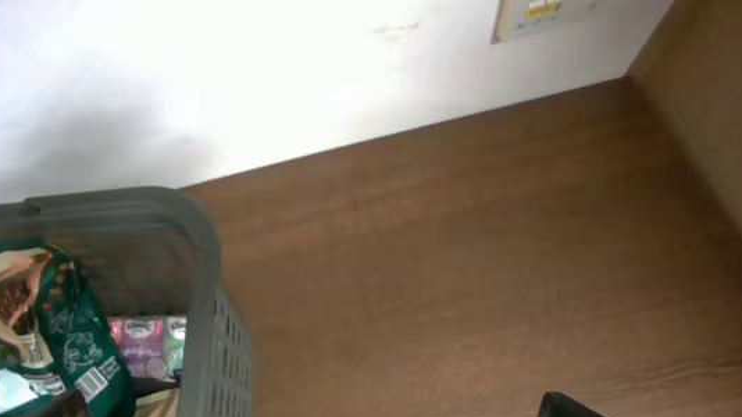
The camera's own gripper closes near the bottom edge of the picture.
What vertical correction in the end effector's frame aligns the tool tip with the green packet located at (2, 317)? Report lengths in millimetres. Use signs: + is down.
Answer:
158
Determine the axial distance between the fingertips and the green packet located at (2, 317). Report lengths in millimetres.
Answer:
275
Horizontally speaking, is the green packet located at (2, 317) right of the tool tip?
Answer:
no
